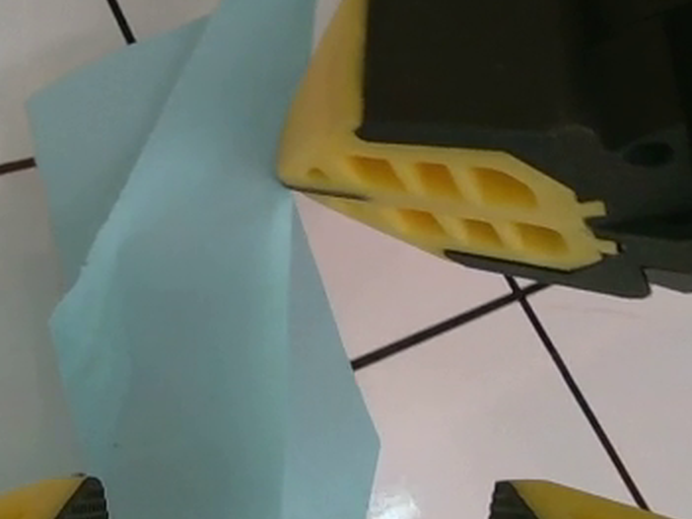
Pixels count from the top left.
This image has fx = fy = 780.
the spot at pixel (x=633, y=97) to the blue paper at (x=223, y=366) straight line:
9.5 cm
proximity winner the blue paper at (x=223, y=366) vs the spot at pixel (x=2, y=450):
the blue paper at (x=223, y=366)
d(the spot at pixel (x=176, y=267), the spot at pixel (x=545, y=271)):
7.3 cm
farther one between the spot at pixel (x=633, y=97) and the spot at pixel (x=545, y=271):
the spot at pixel (x=545, y=271)
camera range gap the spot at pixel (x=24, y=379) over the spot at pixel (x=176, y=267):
5.5 cm
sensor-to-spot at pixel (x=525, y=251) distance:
14.3 cm
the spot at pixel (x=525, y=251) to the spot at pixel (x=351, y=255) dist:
13.7 cm
